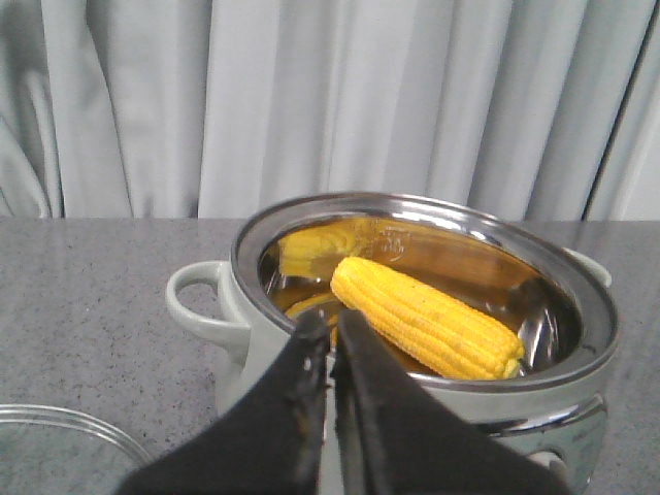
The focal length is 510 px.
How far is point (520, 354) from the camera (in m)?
0.329
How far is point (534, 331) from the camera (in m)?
0.366
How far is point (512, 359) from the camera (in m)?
0.324
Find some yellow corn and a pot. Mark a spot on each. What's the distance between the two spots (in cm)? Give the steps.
Yellow corn: pixel (425, 319), depth ≈ 36.2 cm
Pot: pixel (238, 356), depth ≈ 28.1 cm
Gap across the image ≈ 11.8 cm
Depth gap = 36.2 - 28.1 = 8.1 cm
Distance = √(gap across the image² + depth gap²) = √(11.8² + 8.1²) = 14.3 cm
